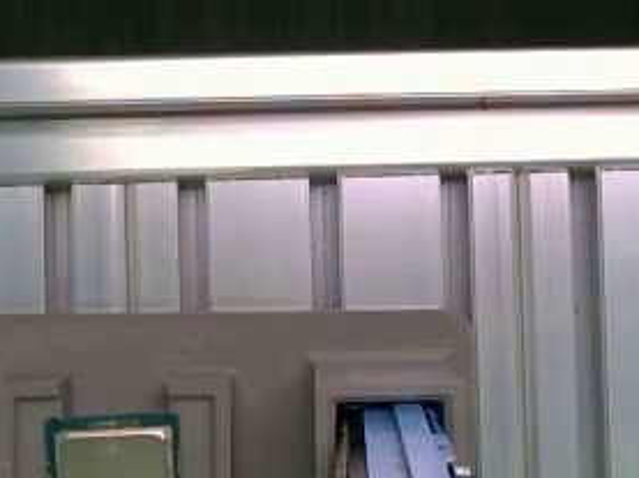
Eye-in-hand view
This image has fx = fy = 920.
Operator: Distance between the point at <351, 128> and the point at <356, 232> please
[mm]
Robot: 32 millimeters
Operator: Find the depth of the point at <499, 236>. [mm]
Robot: 277 millimeters
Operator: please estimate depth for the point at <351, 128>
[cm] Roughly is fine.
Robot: 28 centimeters
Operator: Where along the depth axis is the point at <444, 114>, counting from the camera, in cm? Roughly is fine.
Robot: 28 centimeters
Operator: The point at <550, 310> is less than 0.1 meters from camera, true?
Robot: no
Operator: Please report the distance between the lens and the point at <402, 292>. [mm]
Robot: 276 millimeters
